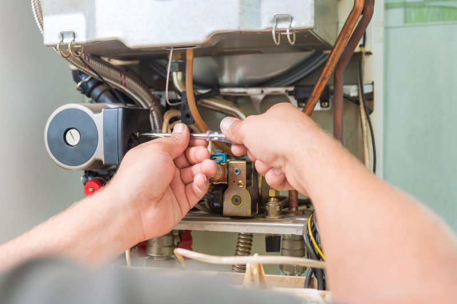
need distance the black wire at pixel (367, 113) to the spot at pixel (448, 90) 6.1 inches
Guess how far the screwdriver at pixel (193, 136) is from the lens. 39.1 inches
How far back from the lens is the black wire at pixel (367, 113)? 44.1 inches
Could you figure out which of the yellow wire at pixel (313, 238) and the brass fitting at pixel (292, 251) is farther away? the brass fitting
